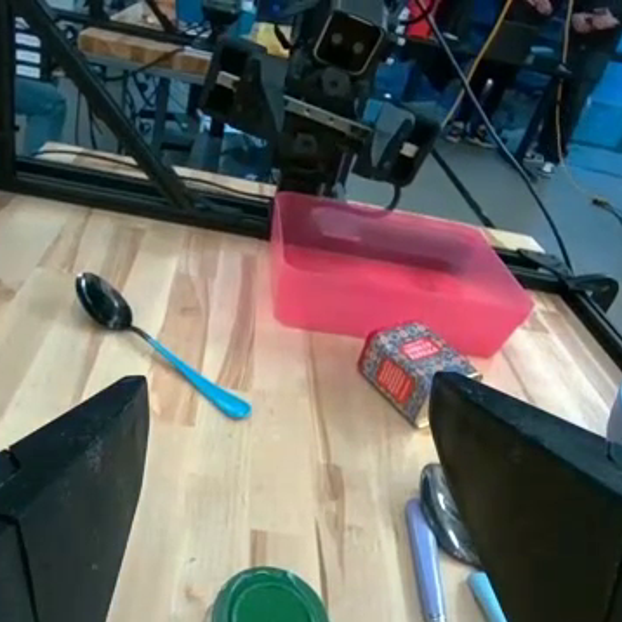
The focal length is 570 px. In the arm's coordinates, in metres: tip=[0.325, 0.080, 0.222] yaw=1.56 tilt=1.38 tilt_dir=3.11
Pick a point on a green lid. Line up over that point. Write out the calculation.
Green lid: pixel (264, 598)
Spot straight below the gripper: below the image
Error right in the image ≈ 0.014 m
Error up in the image ≈ 0.039 m
Image right, in the arm's axes = (cos(yaw), sin(yaw)) = (cos(1.56), sin(1.56)) = (0.011, 1.000)
Image up, in the arm's axes = (-sin(yaw), cos(yaw)) = (-1.000, 0.011)
Move = error right × image right + error up × image up = 0.014 × (0.011, 1.000) + 0.039 × (-1.000, 0.011) = (-0.039, 0.014) m
Goal = tip + move = (0.325, 0.080) + (-0.039, 0.014) = (0.286, 0.094) m
Length of the move = √((-0.039)² + 0.014²) = 0.041 m
Lined up to begin with (within 0.02 m)? 0.041 ≥ 0.02, so no
